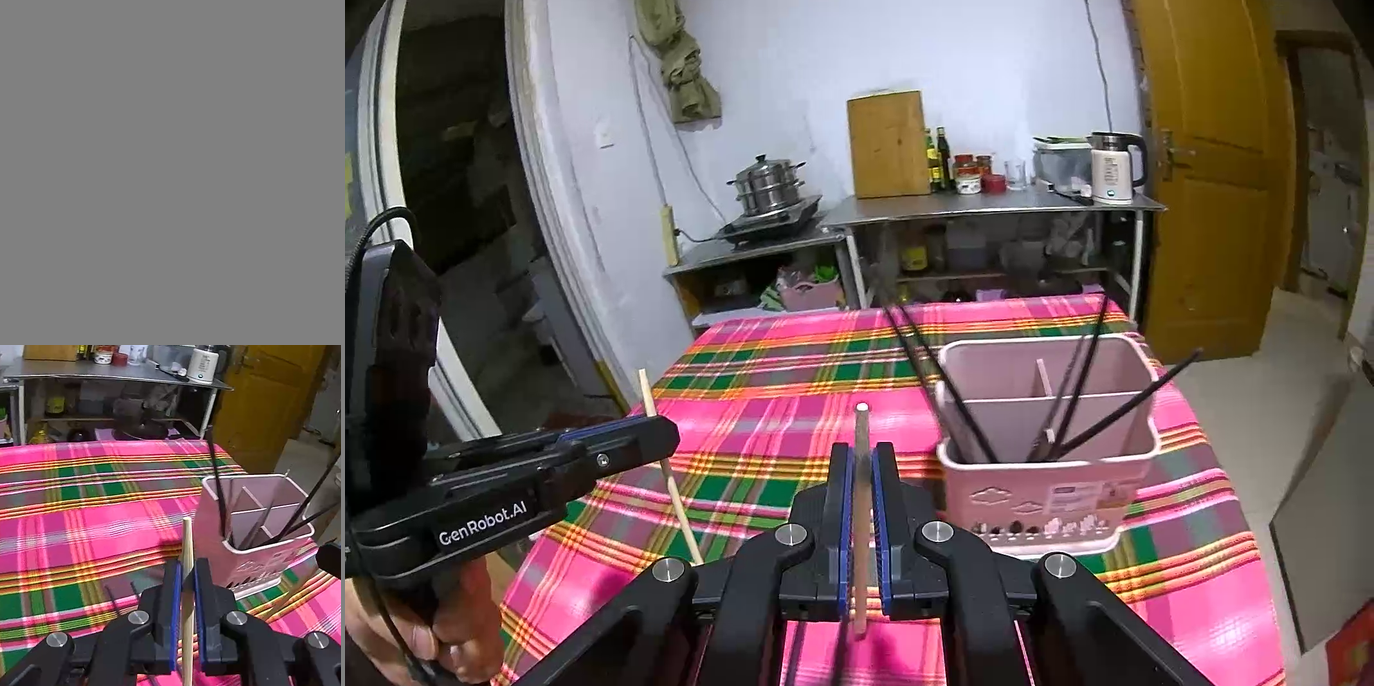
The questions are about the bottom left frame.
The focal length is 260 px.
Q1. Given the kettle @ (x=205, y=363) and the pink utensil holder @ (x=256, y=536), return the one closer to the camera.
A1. pink utensil holder

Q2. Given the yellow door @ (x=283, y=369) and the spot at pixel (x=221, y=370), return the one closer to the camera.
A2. spot at pixel (x=221, y=370)

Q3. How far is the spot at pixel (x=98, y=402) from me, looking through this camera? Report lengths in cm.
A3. 141.1

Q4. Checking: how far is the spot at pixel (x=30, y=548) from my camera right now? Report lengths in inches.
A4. 13.1

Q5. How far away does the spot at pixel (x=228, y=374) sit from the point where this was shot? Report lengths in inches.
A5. 53.2

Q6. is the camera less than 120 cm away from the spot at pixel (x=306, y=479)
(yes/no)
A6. no

